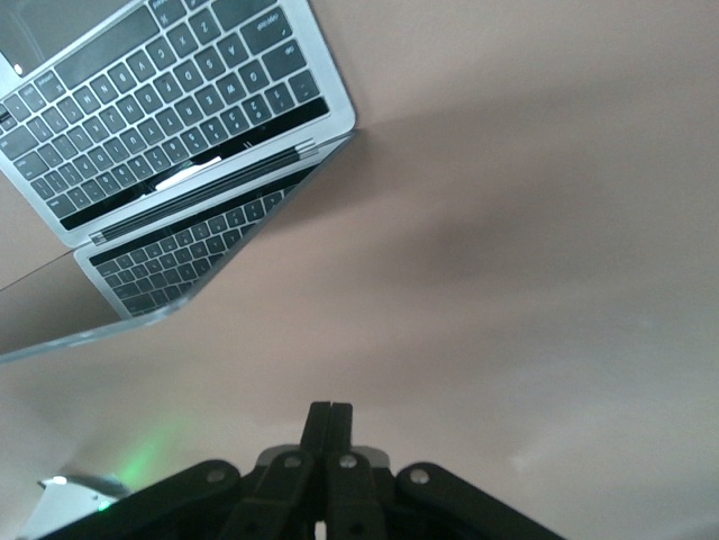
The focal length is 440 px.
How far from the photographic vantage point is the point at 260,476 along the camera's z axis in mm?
117

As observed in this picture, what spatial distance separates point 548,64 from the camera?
244 mm

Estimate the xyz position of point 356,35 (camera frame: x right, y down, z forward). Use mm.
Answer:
(-3, -140, 256)

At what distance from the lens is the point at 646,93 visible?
0.792ft

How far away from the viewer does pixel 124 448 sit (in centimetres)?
59.0

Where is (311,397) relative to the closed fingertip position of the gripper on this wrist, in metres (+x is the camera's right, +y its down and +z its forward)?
(-0.041, 0.070, 0.283)

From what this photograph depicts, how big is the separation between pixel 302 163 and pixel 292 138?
0.02 meters

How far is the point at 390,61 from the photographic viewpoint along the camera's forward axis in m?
0.26

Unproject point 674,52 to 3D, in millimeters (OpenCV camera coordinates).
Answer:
(166, -116, 229)

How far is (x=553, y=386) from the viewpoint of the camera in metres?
0.37

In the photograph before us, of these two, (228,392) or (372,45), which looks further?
(228,392)

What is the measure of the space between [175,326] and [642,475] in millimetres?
474

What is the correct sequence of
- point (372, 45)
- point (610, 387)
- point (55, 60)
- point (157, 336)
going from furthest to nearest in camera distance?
1. point (157, 336)
2. point (610, 387)
3. point (55, 60)
4. point (372, 45)

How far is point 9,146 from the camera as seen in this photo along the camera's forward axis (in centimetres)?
34.4

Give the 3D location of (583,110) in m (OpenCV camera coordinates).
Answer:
(0.130, -0.094, 0.253)

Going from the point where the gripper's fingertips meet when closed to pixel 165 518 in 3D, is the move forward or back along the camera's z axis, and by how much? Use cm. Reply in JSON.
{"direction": "back", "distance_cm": 7.0}

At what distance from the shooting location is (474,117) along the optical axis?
0.27 meters

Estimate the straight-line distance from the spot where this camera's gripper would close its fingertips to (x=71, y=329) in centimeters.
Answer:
13.9

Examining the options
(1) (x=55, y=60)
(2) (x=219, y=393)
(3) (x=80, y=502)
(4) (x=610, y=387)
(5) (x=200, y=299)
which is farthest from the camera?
(3) (x=80, y=502)

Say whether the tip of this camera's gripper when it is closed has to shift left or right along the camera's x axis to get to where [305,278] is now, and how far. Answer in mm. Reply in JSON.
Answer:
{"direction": "left", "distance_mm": 37}

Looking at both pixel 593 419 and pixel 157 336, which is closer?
pixel 593 419

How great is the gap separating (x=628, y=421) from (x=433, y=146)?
11.72 inches

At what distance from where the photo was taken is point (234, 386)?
46.4 cm

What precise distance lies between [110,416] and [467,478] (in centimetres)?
44.7

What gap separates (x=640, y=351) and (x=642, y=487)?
18.0cm

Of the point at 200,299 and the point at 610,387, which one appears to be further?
the point at 200,299

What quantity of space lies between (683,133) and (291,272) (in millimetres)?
282
